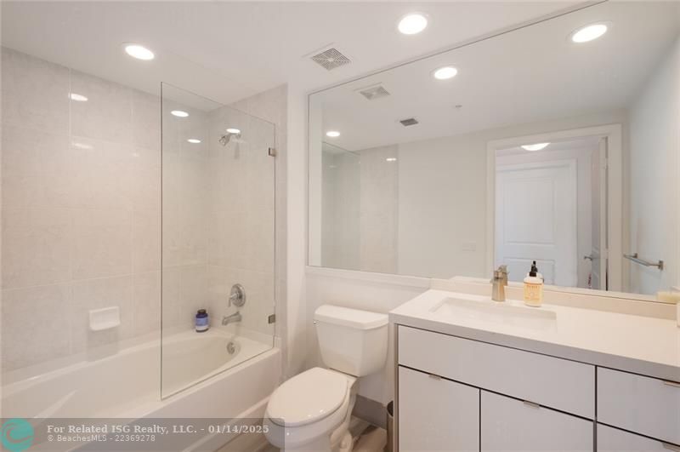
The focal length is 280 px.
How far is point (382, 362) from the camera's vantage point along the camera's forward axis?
5.59 ft

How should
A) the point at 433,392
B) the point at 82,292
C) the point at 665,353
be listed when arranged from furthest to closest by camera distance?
1. the point at 82,292
2. the point at 433,392
3. the point at 665,353

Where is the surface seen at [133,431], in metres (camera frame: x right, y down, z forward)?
(-0.99, 0.98, 1.33)

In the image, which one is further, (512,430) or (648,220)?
(648,220)

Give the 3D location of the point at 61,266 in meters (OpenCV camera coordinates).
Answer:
(-1.70, 0.25, 1.70)

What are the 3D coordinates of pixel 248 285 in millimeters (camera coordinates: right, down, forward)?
(-667, 434, 2033)

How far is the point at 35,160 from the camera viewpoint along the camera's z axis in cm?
161

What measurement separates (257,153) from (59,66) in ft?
4.06

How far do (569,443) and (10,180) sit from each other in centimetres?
280

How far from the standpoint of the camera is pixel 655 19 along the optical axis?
3.80ft

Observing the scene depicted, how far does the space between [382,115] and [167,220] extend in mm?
1683

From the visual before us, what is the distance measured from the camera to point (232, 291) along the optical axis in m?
2.02

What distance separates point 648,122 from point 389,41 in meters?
1.23

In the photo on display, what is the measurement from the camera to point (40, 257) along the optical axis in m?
1.63

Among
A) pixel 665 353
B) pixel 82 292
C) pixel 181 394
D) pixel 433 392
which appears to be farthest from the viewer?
pixel 82 292

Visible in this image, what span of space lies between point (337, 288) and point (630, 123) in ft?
5.71

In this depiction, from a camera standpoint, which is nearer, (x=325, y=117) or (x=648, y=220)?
(x=648, y=220)

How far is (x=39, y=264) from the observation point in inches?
64.0

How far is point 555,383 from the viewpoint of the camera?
3.00ft

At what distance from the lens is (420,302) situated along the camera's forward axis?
54.4 inches

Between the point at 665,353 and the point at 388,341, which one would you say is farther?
the point at 388,341

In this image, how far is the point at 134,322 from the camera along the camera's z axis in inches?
79.1

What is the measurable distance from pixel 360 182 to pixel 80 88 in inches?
75.6
